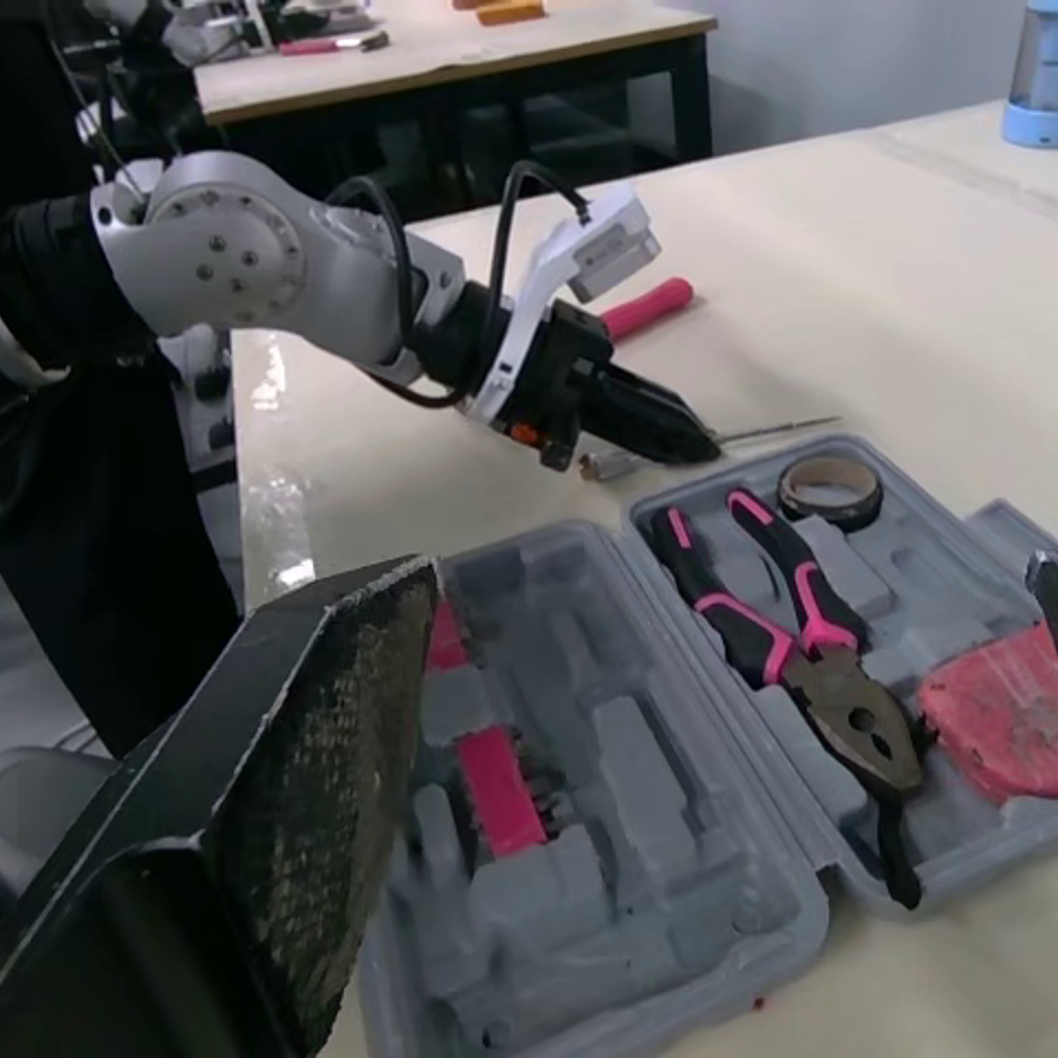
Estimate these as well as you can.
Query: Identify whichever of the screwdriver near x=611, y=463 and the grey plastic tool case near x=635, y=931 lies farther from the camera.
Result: the screwdriver
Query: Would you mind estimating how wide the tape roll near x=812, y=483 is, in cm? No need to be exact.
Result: 4 cm
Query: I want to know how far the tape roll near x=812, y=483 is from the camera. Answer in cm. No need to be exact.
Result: 37 cm
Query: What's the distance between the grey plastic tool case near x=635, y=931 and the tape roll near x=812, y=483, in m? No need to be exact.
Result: 0.20 m
